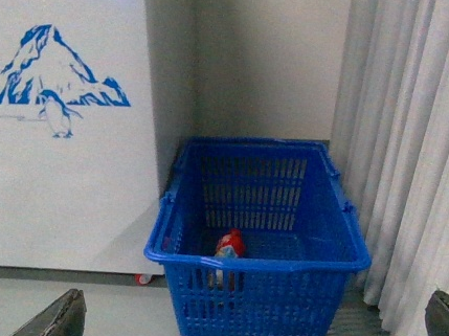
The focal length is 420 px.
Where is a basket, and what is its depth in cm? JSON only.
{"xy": [250, 313], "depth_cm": 72.8}
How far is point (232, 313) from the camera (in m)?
0.731
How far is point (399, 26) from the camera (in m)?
0.704
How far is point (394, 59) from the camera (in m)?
0.731
